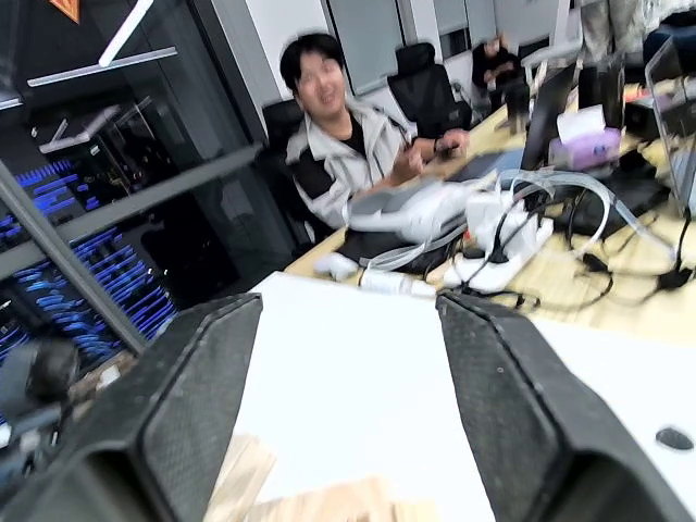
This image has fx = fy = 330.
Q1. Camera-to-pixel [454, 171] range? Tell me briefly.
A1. The z-distance from the camera to pixel [454, 171] is 1077 millimeters.

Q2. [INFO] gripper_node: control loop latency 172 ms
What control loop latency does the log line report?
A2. The log reports a control loop latency of 172 ms.

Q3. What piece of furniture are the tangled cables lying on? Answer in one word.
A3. Desk

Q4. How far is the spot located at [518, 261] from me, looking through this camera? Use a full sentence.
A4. The spot located at [518, 261] appears at a camera distance of 539 millimeters.

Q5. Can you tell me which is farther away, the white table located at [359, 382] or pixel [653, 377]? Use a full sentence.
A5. Between the white table located at [359, 382] and pixel [653, 377], the greater distance from the camera belongs to the white table located at [359, 382].

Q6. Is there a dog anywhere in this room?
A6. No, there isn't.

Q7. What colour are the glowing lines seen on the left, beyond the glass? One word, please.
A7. Blue

